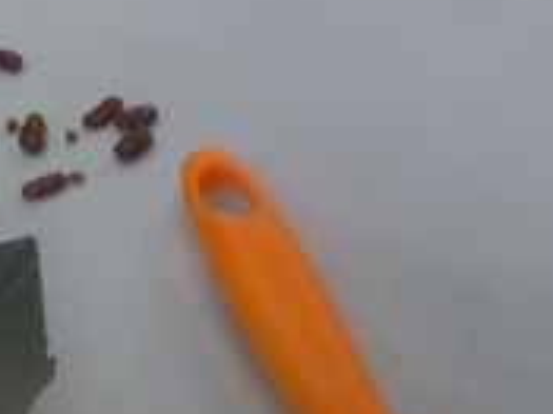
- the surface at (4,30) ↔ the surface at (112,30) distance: 4.4 centimetres
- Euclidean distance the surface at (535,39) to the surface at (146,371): 20.9 centimetres
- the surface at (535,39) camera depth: 28.3 centimetres
